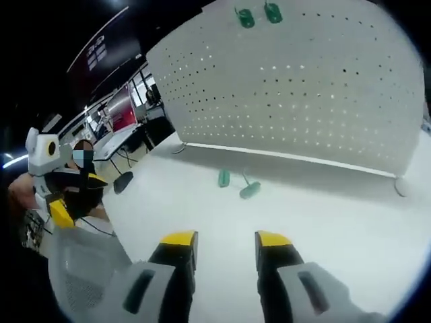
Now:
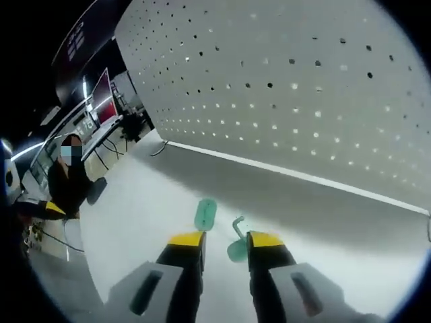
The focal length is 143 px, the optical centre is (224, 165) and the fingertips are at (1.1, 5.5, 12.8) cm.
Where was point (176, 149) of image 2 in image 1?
[194, 148]
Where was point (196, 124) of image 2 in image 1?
[214, 128]
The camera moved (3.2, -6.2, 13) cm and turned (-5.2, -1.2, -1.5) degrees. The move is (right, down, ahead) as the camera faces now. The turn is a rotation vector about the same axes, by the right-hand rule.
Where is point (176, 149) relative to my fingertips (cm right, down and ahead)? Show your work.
Same point in image 1: (194, 148)
Lens distortion: too large to triangulate
Depth ~ 33.7 cm
Right of the camera ~ -11.8 cm
Down from the camera ~ -4.0 cm
From the fingertips = (right, down, depth) - fingertips = (-11.8, -4.0, 33.7) - (1.1, 5.5, 12.8) = (-12.9, -9.5, 20.9) cm
Would closing now pinch that exact spot? no
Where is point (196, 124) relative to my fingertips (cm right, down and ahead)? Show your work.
Same point in image 1: (214, 128)
Lens distortion: small
Corrected for the turn = (214, 128) rotated by (5.2, 1.2, 1.5) degrees = (218, 114)
Parallax in x = 218 - 196 = 22 px
Pixels from centre = 218 - 224 = -6 px
Depth = (focal length * move right - pixels from centre * move ahead) / parallax = (143 * 3.2 - (-6) * 13) / 22 = (457.6 - (-78)) / 22 = 535.6 / 22 = 24.3 cm
Right of the camera ~ -4.9 cm
Down from the camera ~ -7.4 cm
From the fingertips = (right, down, depth) - fingertips = (-4.9, -7.4, 24.3) - (1.1, 5.5, 12.8) = (-6.0, -12.9, 11.5) cm
Would closing now pinch that exact spot? no
